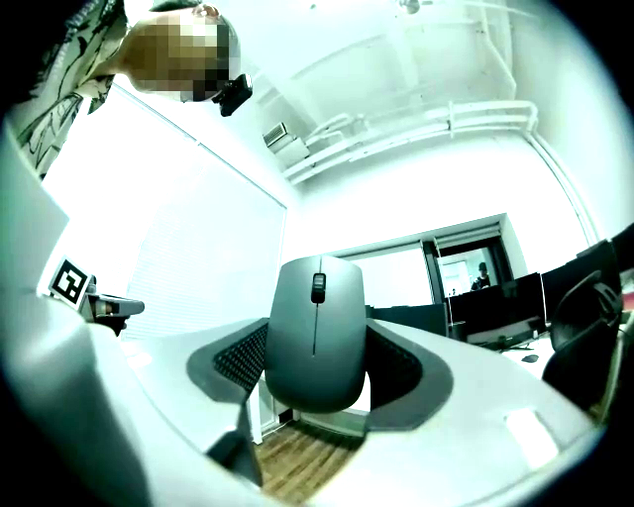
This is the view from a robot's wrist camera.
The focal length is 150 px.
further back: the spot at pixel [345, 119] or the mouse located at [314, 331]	spot at pixel [345, 119]
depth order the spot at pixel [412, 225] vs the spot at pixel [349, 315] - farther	spot at pixel [412, 225]
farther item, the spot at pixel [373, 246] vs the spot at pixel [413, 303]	spot at pixel [373, 246]
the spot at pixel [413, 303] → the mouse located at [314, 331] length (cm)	138.3
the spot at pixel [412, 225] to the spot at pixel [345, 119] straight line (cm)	145.3
